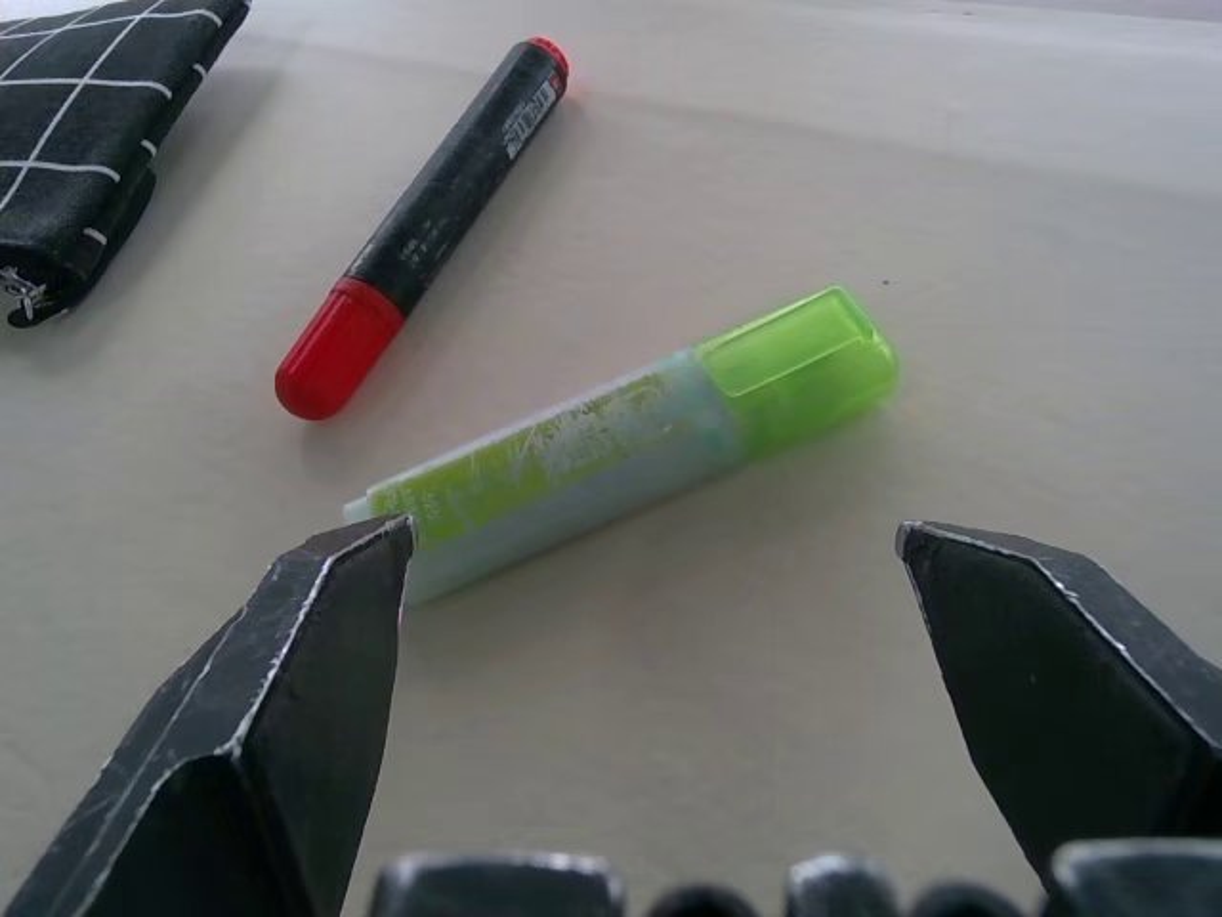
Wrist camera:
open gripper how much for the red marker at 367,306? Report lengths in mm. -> 18 mm
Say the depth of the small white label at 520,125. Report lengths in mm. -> 196 mm
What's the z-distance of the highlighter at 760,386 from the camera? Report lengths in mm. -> 141 mm
